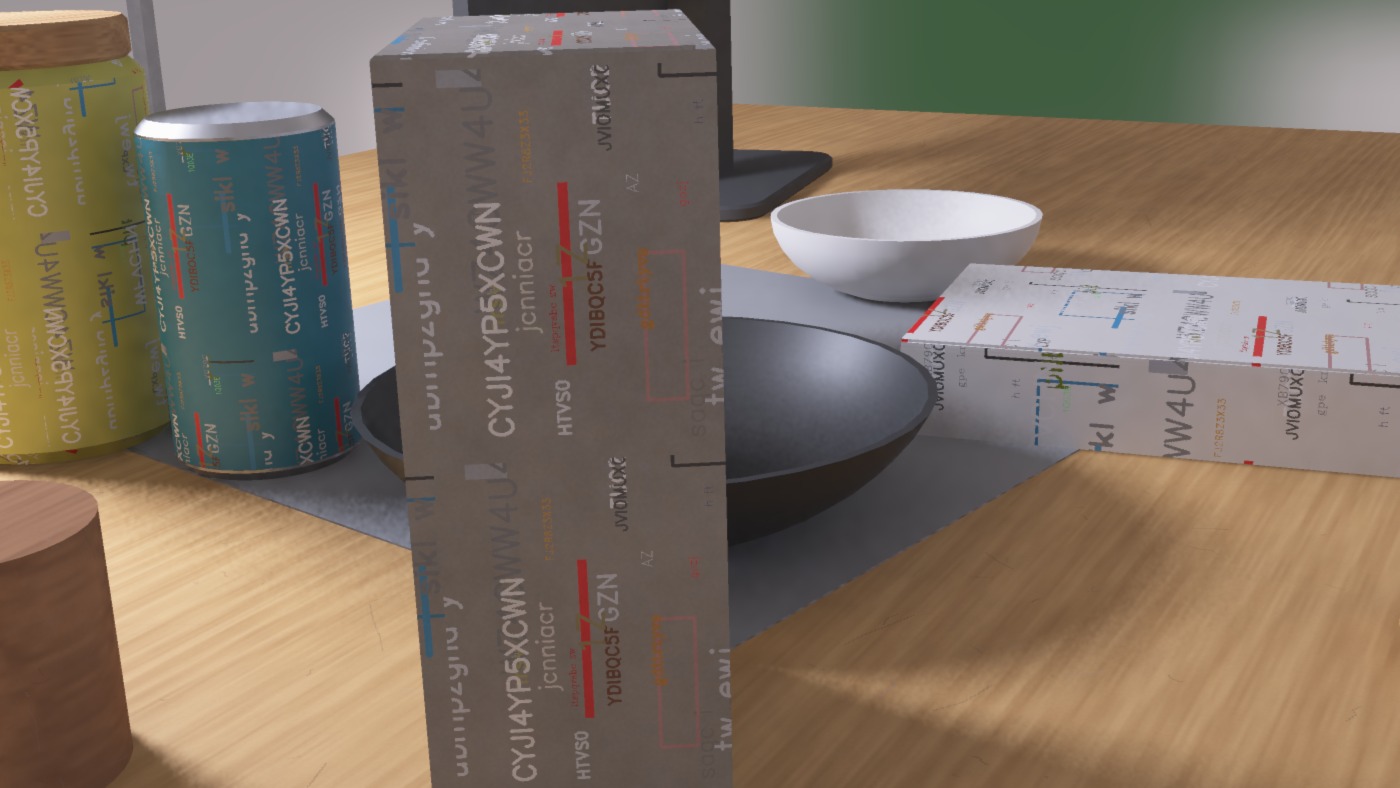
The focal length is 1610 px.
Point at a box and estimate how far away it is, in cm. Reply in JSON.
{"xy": [561, 393], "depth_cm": 29.8}
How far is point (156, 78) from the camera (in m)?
3.706
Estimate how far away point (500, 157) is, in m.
0.285
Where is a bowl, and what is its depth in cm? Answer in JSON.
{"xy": [902, 220], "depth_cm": 84.3}
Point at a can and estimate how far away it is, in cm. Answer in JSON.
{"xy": [251, 286], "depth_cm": 53.1}
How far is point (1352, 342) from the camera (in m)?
0.554
